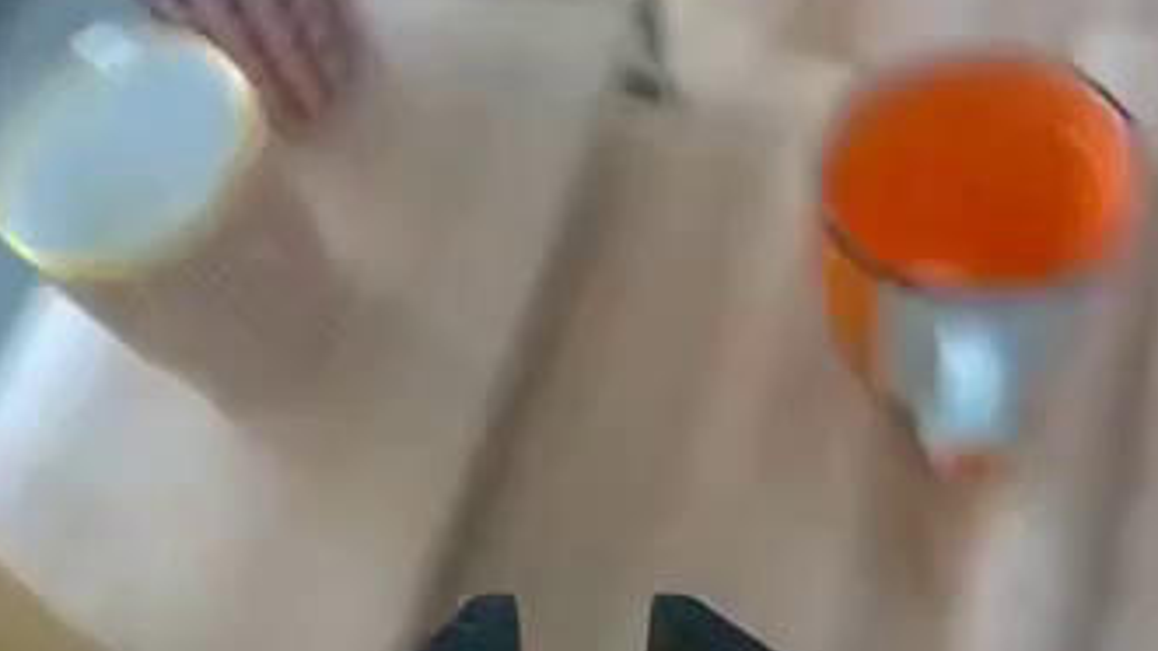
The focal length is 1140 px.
Taking the orange-rimmed cup at (x=981, y=159) as the fixed target, in which direction, right or left, must the yellow-rimmed cup at (x=141, y=197) travel within the frame? Format: JSON
=> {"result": "right"}
Looking at the gripper camera image, is the orange-rimmed cup at (x=981, y=159) wider than 20 centimeters? Format: JSON
=> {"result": false}
So the gripper opens to 3.9 centimeters. Is the yellow-rimmed cup at (x=141, y=197) too wide for it? Format: JSON
=> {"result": true}
